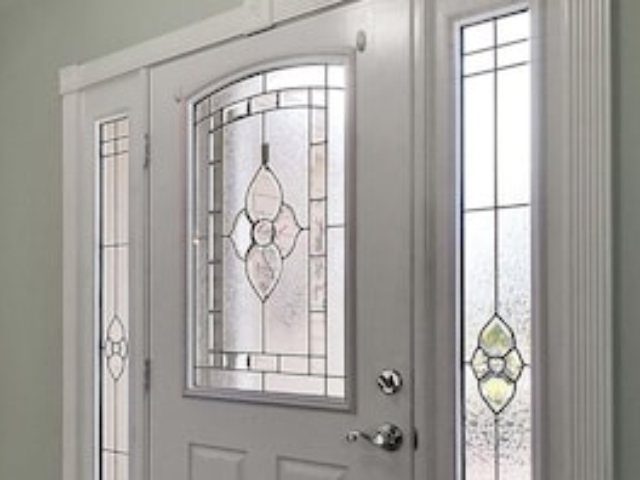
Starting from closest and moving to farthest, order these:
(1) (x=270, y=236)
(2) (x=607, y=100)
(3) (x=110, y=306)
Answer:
(2) (x=607, y=100), (1) (x=270, y=236), (3) (x=110, y=306)

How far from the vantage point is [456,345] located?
78.7 inches

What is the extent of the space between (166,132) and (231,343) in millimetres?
756

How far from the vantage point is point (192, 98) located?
8.37 feet

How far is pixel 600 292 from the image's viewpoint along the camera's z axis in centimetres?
182

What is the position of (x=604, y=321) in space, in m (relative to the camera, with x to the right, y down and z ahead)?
(0.61, 0.18, 1.82)

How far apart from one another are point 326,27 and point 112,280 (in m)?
1.18

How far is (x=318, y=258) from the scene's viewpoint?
7.38 feet

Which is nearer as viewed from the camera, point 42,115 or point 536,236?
point 536,236

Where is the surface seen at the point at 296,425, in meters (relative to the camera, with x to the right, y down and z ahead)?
(-0.07, 0.54, 2.25)

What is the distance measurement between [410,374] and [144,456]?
108 centimetres

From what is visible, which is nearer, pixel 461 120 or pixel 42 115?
pixel 461 120

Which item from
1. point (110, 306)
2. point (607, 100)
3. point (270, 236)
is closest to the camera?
point (607, 100)

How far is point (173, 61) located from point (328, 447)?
4.48 feet

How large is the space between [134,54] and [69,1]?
49 cm

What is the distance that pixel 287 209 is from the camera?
2.32 meters

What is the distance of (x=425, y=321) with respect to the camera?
203 cm

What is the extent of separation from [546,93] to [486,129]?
0.54 ft

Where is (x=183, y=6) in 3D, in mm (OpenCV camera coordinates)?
(-467, -778, 2624)

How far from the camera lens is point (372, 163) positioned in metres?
2.15

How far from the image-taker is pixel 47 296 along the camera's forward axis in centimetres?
294

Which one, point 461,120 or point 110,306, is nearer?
point 461,120

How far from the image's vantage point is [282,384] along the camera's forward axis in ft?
7.53
